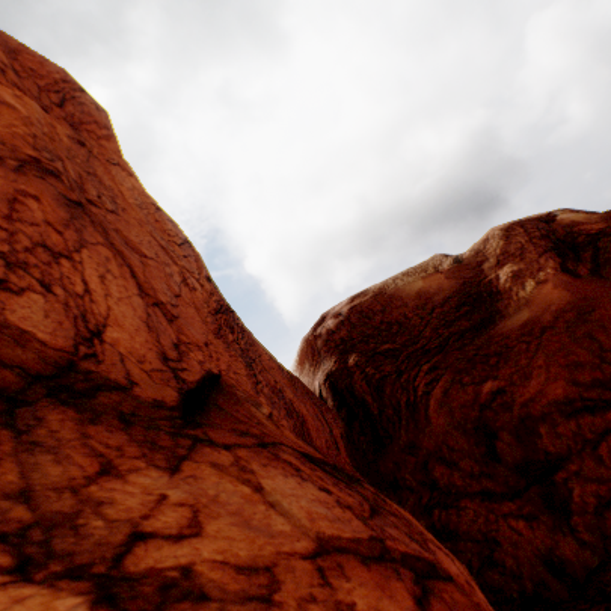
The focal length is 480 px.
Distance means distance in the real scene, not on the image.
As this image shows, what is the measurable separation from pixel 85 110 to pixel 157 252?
12.0 feet

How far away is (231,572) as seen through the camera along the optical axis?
10.1ft

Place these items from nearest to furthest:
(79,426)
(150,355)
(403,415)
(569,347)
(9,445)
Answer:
(9,445) → (79,426) → (150,355) → (569,347) → (403,415)

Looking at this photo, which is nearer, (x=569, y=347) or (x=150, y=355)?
(x=150, y=355)

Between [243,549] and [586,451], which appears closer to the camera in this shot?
[243,549]

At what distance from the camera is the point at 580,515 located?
10626 millimetres

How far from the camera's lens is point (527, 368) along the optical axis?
12.2m

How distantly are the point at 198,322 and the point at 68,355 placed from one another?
150 inches

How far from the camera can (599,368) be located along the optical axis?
11.3 metres

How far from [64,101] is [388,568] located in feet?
33.4

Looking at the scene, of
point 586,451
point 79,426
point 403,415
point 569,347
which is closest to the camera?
point 79,426

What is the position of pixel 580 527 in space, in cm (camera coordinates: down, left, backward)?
(505, -622, -1058)

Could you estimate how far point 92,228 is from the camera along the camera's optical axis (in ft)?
23.3

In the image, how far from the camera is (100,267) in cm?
659

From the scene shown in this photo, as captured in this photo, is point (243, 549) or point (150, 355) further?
point (150, 355)

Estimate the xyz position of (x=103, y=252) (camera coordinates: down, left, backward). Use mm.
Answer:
(-719, 2862, -6925)

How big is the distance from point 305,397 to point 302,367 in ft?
17.4

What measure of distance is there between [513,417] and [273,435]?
7929 mm

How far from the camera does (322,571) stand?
3430mm

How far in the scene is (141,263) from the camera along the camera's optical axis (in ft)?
26.8

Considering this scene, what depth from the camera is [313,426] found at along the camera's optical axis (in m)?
9.01

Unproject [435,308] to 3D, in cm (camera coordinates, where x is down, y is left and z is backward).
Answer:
(16, -418, -1555)

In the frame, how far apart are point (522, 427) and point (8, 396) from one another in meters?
11.1
